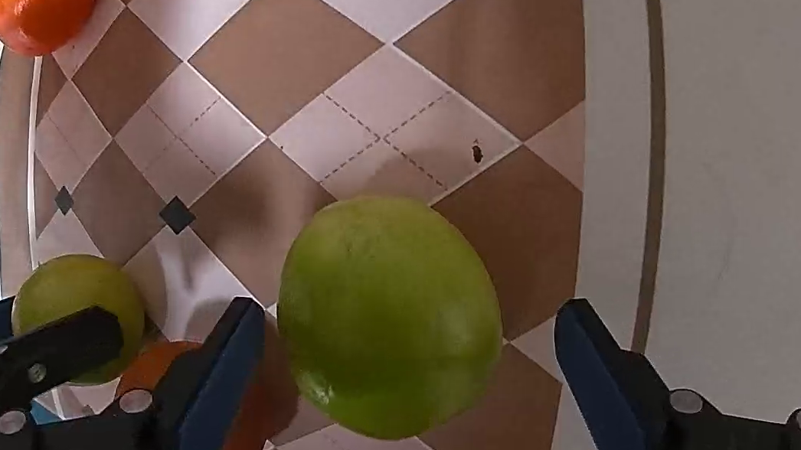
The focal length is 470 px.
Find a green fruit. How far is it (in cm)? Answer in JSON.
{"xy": [388, 315], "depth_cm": 9.4}
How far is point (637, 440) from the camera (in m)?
0.064
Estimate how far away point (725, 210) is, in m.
0.118
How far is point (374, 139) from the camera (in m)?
0.146
